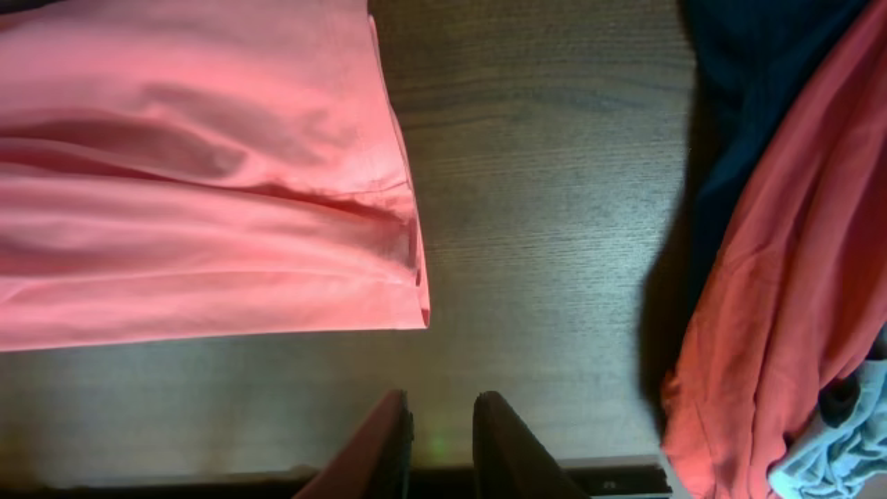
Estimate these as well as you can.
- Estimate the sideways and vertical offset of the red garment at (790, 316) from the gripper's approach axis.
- The gripper should go 0.183 meters right and 0.058 meters down.
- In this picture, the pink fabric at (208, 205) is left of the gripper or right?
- I'm going with left.
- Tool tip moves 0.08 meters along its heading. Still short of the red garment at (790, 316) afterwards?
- Yes.
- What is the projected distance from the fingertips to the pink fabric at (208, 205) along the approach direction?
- 0.170 meters forward.
